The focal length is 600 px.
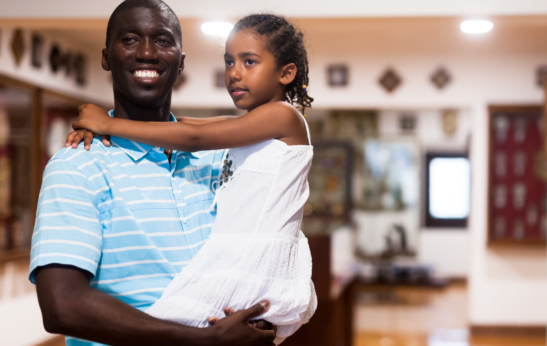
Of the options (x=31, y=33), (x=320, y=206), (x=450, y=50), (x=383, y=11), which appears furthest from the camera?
(x=320, y=206)

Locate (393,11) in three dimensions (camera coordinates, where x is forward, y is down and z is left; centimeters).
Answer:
(309, -83, -62)

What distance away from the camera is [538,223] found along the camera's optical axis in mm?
6151

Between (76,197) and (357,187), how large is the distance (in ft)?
26.6

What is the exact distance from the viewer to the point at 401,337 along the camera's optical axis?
613 centimetres

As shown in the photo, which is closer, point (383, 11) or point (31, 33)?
point (383, 11)

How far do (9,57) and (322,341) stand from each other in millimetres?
3304

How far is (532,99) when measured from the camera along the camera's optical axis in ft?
20.2

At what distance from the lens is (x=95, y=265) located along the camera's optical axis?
3.46 feet

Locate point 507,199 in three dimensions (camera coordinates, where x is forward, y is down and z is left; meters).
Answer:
(6.22, 0.28, -2.43)

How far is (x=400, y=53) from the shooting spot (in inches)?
243

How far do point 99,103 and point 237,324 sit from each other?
5.90 m

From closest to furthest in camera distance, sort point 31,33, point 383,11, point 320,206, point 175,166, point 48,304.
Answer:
point 48,304 → point 175,166 → point 383,11 → point 31,33 → point 320,206

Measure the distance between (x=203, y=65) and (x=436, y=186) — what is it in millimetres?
5334

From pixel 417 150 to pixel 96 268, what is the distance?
840cm

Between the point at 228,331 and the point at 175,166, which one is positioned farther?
the point at 175,166

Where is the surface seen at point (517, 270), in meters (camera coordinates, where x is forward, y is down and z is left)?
(6.12, 1.00, -2.51)

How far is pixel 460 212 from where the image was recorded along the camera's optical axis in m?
10.1

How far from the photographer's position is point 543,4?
3.03 meters

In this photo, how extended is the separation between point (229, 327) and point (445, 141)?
9.31 metres

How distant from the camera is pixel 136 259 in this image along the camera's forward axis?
113 cm

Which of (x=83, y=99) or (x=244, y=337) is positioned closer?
(x=244, y=337)

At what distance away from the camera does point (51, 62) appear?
5.50m
